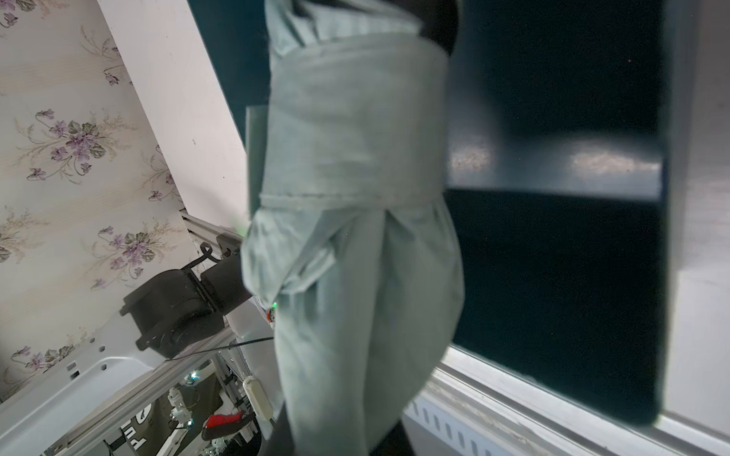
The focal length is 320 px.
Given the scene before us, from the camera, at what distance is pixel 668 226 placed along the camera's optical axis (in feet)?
0.409

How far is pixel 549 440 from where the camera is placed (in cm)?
21.4

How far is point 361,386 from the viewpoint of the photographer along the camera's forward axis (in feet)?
0.207

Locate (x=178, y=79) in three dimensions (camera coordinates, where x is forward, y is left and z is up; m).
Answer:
(0.362, 0.230, 0.170)

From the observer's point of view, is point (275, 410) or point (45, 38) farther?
point (275, 410)

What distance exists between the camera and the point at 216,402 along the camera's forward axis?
1.131m

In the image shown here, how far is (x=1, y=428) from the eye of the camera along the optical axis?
0.898ft

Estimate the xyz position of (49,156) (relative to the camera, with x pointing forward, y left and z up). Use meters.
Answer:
(0.482, 0.536, 0.113)

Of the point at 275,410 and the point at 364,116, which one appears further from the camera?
the point at 275,410

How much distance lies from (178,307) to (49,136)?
16.42 inches

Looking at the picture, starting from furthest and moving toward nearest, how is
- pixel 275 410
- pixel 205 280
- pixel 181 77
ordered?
pixel 275 410 → pixel 205 280 → pixel 181 77

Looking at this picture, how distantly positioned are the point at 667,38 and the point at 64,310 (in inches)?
31.00

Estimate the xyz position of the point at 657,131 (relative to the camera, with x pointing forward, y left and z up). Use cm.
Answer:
(11.4, -9.4, 3.0)

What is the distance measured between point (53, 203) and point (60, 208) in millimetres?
12

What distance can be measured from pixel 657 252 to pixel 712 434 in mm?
78

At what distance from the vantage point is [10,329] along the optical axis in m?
0.483

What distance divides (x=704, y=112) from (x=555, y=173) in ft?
0.141

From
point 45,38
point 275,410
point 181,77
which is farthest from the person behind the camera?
point 275,410

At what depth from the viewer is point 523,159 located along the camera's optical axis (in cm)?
14.4

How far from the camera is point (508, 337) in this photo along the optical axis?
0.122 m

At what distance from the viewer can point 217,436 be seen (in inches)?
32.13

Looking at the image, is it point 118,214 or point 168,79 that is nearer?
point 168,79

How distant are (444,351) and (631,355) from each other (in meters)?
0.067
